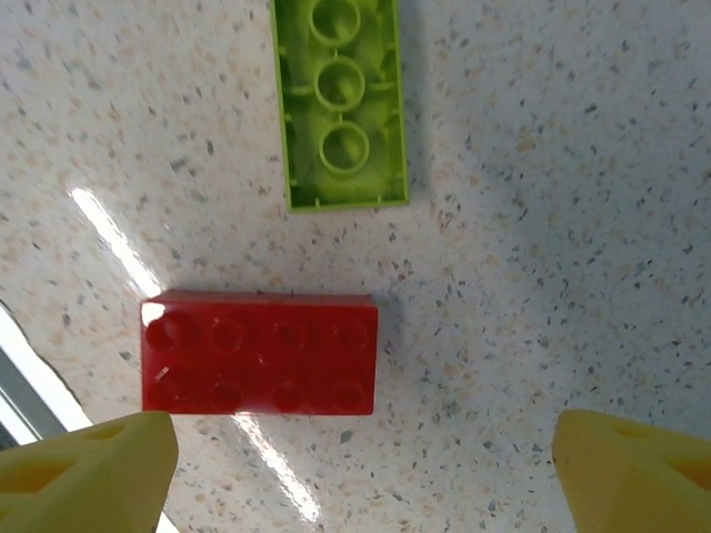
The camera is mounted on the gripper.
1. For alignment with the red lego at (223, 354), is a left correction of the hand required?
yep
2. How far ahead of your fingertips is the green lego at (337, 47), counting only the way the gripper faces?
5.5 cm
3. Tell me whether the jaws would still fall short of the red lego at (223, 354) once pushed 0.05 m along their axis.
nope
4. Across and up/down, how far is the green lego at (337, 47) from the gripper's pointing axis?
left 0.7 cm and up 7.5 cm
